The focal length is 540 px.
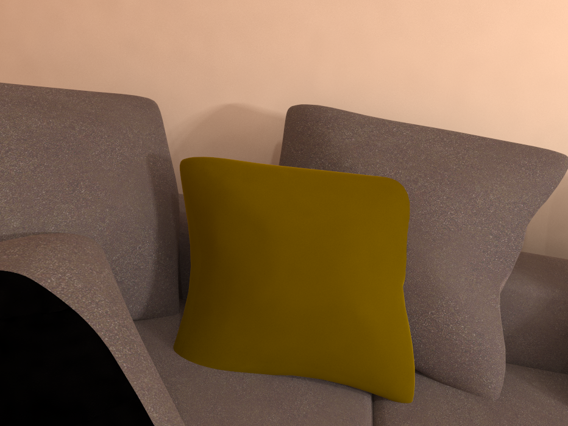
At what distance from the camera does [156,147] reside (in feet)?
4.82

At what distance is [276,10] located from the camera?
65.9 inches

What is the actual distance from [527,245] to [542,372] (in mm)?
528

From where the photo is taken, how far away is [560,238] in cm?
179

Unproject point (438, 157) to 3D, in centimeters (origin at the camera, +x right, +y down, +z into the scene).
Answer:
(39, -14, 137)

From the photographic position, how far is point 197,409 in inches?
41.8

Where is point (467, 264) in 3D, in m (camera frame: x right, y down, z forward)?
(0.43, 0.12, 1.27)

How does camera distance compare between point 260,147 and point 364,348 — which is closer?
point 364,348

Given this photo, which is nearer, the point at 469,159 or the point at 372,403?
the point at 372,403

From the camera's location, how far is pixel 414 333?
1284 millimetres

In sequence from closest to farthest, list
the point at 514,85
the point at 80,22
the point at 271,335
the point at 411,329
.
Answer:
1. the point at 271,335
2. the point at 411,329
3. the point at 514,85
4. the point at 80,22

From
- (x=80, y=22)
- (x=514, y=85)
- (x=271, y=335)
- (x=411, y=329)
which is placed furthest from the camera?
(x=80, y=22)

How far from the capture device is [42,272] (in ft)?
2.94

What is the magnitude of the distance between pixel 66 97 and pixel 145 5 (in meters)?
0.54

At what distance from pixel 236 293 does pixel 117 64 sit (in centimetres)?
102

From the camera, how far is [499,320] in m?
1.28

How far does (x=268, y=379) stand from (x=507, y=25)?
1.22 m

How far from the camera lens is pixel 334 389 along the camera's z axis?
3.99 ft

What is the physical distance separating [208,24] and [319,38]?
1.17 feet

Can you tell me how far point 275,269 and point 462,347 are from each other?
480 millimetres

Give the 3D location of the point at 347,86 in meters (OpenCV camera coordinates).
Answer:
(0.20, -0.40, 1.72)

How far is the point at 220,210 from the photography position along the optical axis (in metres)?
1.22

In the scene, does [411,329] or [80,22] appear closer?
[411,329]
